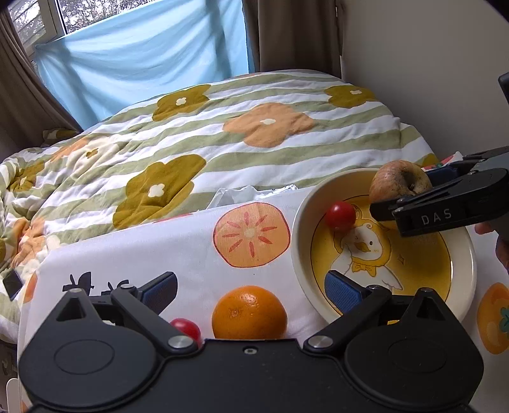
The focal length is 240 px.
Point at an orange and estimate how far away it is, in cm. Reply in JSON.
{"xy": [250, 313], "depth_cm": 16.1}
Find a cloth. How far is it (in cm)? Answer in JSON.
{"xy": [191, 241], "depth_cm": 25.9}
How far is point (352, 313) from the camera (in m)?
0.076
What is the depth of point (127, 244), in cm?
26.8
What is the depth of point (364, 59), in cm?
88.9
